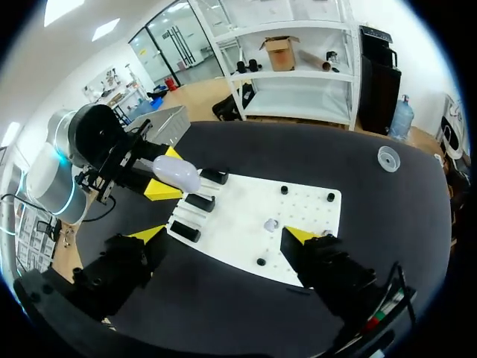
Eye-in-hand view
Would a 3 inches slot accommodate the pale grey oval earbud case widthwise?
Yes

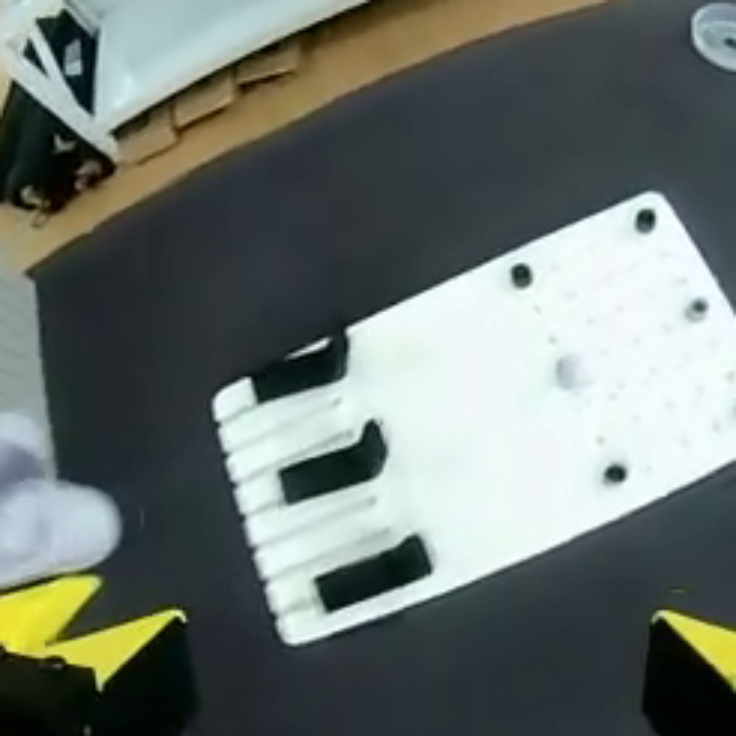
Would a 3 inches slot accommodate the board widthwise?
No

